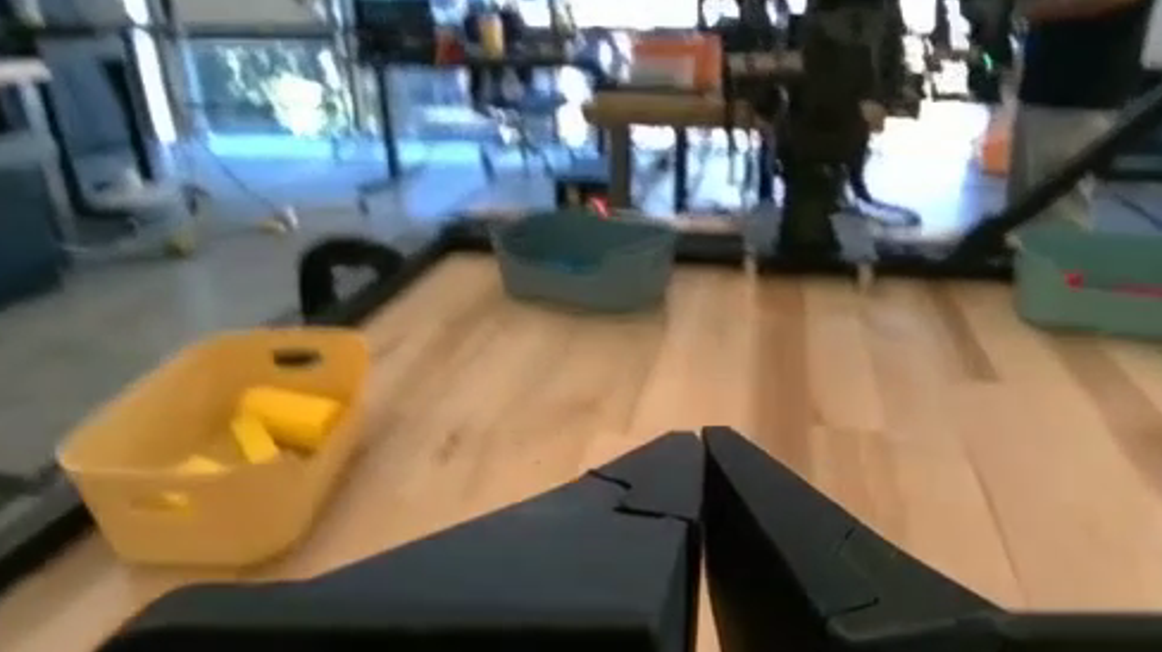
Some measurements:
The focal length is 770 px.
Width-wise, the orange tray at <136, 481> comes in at 0.155 metres.
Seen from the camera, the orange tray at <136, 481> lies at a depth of 0.335 metres.
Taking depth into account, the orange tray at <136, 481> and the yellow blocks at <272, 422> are 0.105 metres apart.
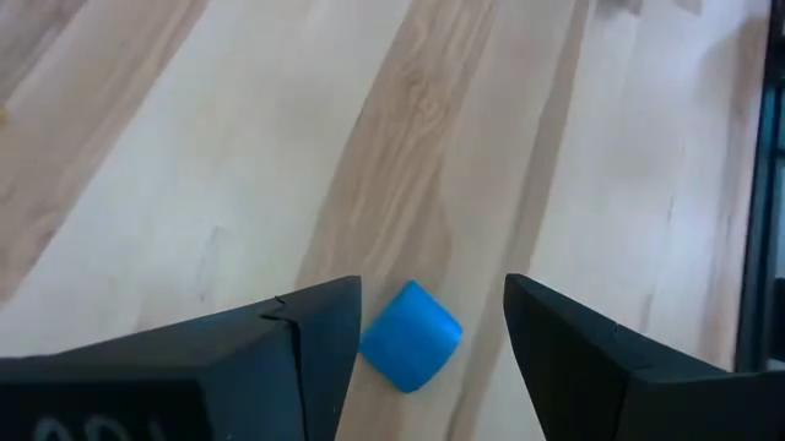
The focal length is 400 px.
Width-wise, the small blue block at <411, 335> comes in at 0.037 metres.
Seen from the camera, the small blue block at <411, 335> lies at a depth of 0.158 metres.
